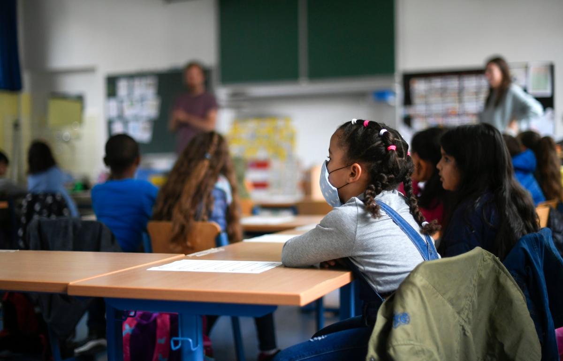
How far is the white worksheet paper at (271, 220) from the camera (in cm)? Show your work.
Endpoints: (240, 222), (294, 218)
True span: about 30.1 cm
Span in the image = sqrt((294 - 240)^2 + (222 - 218)^2) = 54 px
Focal length: about 600 px
Depth = focal length * true span / span in the image = 600 * 30.1 / 54 = 334.4 cm
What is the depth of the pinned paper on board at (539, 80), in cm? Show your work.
Endpoints: (540, 62), (540, 97)
True span: about 32.5 cm
Span in the image = 97 - 62 = 35 px
Depth = focal length * true span / span in the image = 600 * 32.5 / 35 = 557.1 cm
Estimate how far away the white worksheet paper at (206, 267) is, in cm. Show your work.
Endpoints: (160, 265), (274, 267)
True span: about 29.7 cm
Span in the image = sqrt((274 - 160)^2 + (267 - 265)^2) = 114 px
Depth = focal length * true span / span in the image = 600 * 29.7 / 114 = 156.3 cm
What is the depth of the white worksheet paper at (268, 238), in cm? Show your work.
Endpoints: (243, 240), (299, 234)
True span: about 21.0 cm
Span in the image = sqrt((299 - 243)^2 + (240 - 234)^2) = 56 px
Depth = focal length * true span / span in the image = 600 * 21.0 / 56 = 225.0 cm
